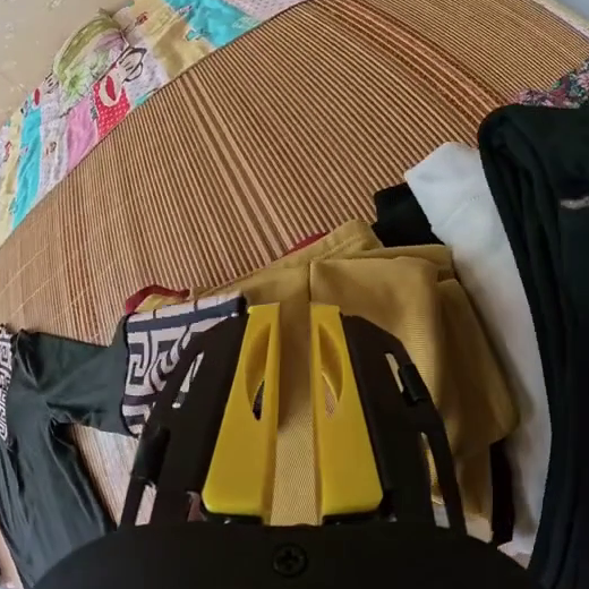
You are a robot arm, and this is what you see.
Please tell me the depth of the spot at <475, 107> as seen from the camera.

~326mm

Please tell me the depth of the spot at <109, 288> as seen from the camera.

~438mm

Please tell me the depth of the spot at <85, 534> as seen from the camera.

~342mm

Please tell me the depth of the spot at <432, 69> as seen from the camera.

~356mm

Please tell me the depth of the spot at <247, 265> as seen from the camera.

~371mm

